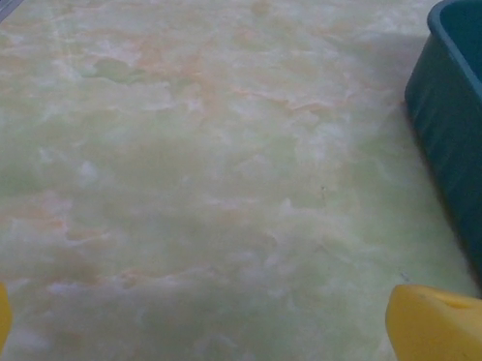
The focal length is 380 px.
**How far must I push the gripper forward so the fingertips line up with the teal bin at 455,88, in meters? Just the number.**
0.127

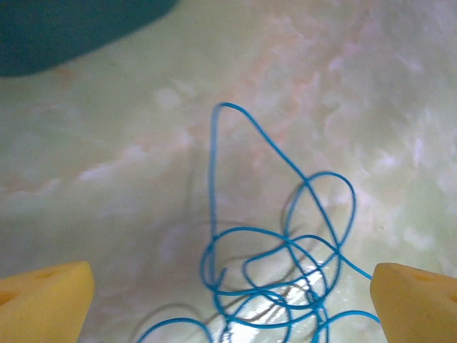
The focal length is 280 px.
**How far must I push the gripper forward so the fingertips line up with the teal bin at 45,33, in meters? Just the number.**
0.073

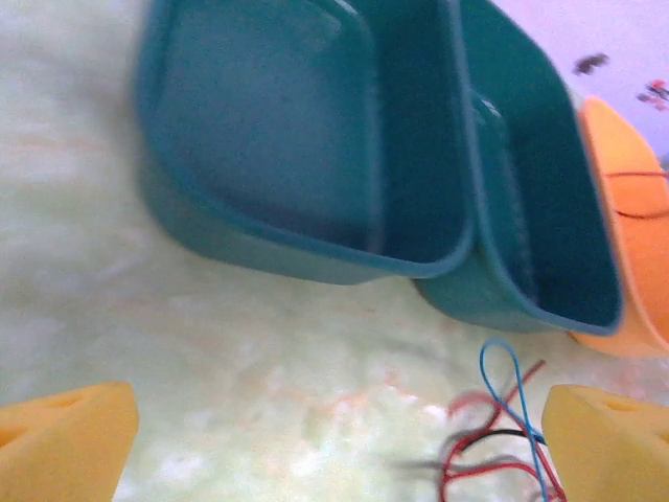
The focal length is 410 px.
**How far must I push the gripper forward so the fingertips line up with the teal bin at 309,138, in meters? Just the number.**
0.179

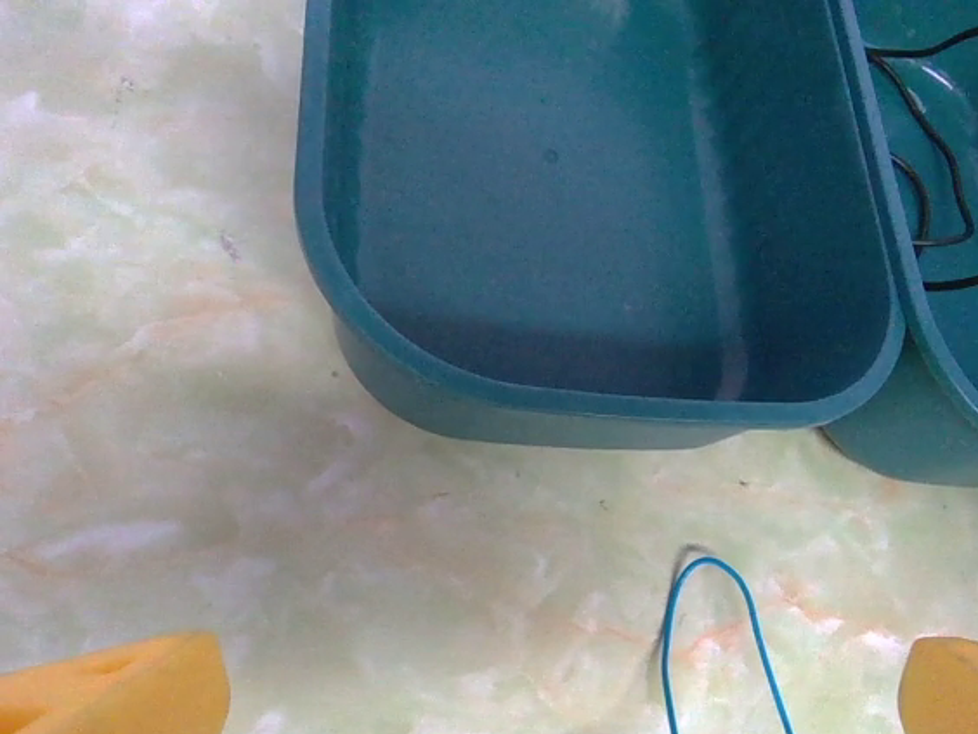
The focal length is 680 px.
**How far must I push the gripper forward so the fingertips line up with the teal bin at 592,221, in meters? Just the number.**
0.178

